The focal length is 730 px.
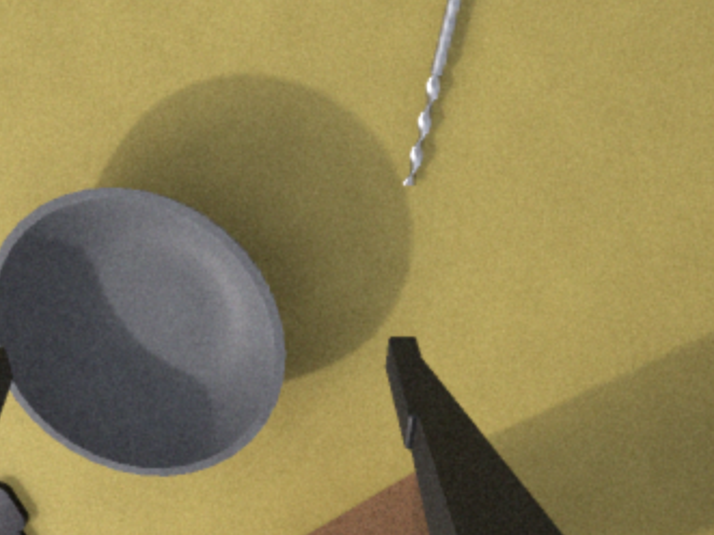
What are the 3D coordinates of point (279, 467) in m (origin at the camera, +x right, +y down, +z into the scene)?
(-0.027, 0.068, 0.250)

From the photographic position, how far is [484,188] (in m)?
0.211

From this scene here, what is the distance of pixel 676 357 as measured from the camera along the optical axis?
0.223m

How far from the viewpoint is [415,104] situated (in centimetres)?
20.4

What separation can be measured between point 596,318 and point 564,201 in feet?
0.119

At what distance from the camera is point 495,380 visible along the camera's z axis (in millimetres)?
231

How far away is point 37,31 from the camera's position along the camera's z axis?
20.4 cm

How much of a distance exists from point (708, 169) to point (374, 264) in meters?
0.091

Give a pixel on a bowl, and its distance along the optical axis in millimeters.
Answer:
[136, 331], 232 millimeters

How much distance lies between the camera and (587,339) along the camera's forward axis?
0.224 meters

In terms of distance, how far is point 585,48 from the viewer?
19.6 centimetres

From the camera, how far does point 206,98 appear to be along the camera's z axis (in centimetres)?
20.8

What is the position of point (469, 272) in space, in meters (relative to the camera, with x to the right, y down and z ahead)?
(0.032, 0.001, 0.220)
